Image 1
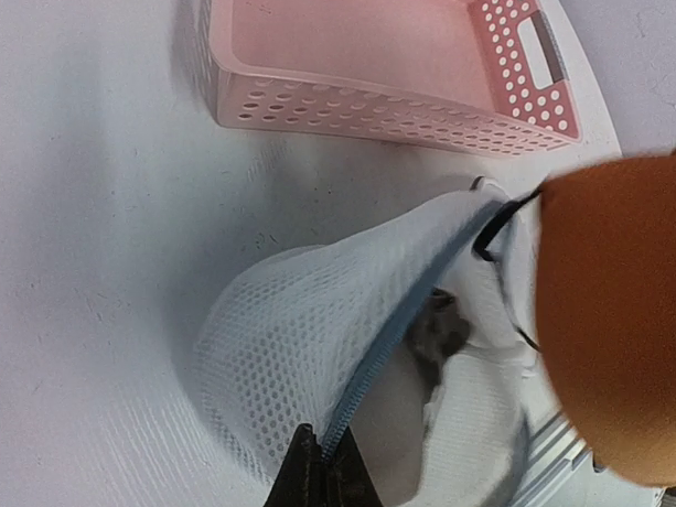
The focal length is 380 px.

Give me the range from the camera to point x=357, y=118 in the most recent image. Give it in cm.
roughly 22.4 centimetres
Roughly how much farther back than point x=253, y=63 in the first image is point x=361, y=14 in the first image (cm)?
roughly 4.4 centimetres
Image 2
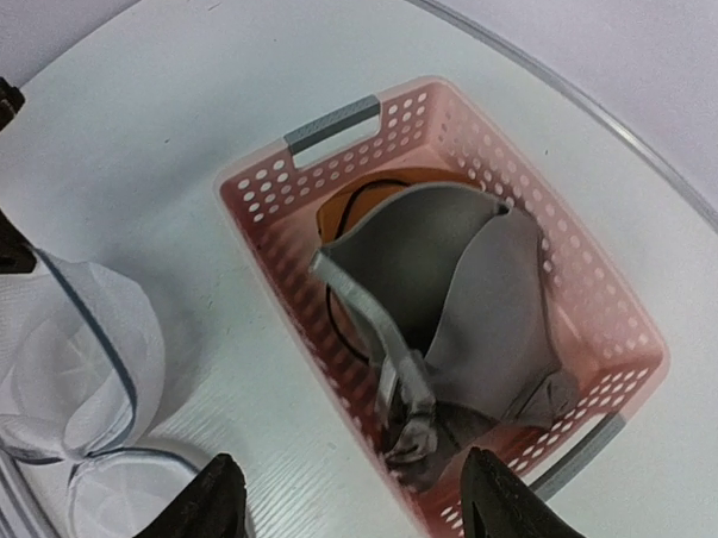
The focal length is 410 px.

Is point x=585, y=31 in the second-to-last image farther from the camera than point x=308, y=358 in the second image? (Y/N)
Y
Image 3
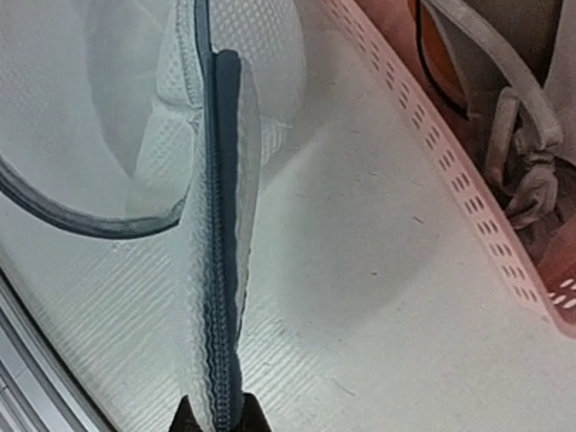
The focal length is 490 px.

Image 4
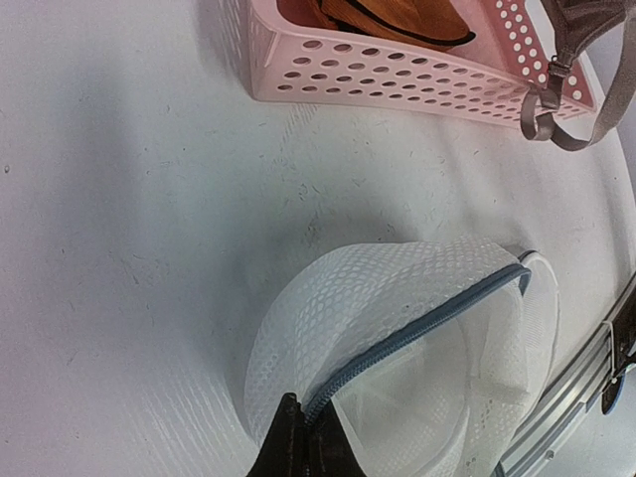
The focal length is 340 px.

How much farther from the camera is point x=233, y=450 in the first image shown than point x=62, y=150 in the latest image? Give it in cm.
5.0 centimetres
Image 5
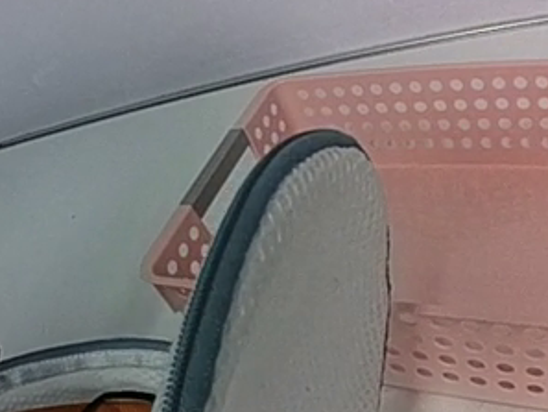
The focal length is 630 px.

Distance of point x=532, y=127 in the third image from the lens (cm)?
roughly 21.8 centimetres
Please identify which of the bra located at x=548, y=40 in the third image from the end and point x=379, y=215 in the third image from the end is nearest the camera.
the bra located at x=548, y=40 in the third image from the end
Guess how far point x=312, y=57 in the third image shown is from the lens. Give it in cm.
roughly 32.3 centimetres
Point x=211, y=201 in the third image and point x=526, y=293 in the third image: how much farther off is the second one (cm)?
roughly 16.9 centimetres
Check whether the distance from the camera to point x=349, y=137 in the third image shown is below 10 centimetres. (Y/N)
N
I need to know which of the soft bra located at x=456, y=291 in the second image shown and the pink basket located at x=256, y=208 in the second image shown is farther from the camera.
the pink basket
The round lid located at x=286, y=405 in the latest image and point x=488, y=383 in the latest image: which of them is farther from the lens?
point x=488, y=383 in the latest image
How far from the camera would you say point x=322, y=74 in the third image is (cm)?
roughly 32.1 centimetres
